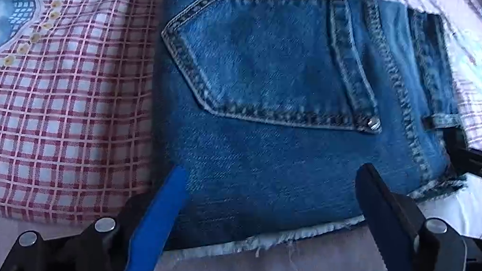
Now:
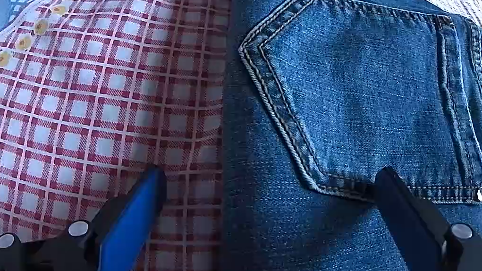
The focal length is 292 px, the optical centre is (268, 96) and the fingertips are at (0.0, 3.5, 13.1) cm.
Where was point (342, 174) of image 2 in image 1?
[234, 103]
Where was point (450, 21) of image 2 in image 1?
out of view
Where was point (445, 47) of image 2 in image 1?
[334, 16]
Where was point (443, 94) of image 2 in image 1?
[332, 50]
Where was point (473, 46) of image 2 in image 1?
[369, 14]
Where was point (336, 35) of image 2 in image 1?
[235, 17]
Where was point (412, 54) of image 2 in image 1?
[299, 24]
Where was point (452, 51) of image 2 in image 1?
[341, 18]
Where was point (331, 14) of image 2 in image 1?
[232, 5]
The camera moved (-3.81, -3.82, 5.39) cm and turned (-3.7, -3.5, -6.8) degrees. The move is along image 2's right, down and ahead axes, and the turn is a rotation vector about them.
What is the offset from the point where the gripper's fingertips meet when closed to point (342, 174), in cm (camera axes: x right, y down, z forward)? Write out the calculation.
Match in image 1: (234, 103)
Lens distortion: small
Without the rotation = (234, 103) rotated by (3.7, 3.5, 6.8) degrees = (252, 81)
Disparity in y = 81 - 174 = -93 px
Pixels from centre = 81 - 96 = -15 px
Depth = (focal length × move down - pixels from centre × move ahead) / disparity = (292 × (-3.82) - (-15) × 5.39) / (-93) = (-1115.44 - (-80.85)) / (-93) = -1034.59 / (-93) = 11.1 cm
Right of the camera ≈ 3.0 cm
Down from the camera ≈ 3.1 cm
From the fingertips = (right, down, depth) - fingertips = (3.0, 3.1, 11.1) - (0.0, 3.5, 13.1) = (3.0, -0.4, -2.0) cm
If I closed now, would that point be between the fingertips? maybe
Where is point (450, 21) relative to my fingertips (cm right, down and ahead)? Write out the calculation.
Match in image 1: out of view, so can't triangulate
Depth by eye ≈ 16.7 cm
Right of the camera ≈ 12.5 cm
Down from the camera ≈ -5.1 cm
From the fingertips = (right, down, depth) - fingertips = (12.5, -5.1, 16.7) - (0.0, 3.5, 13.1) = (12.5, -8.6, 3.6) cm
If I closed now, would that point be between the fingertips? no
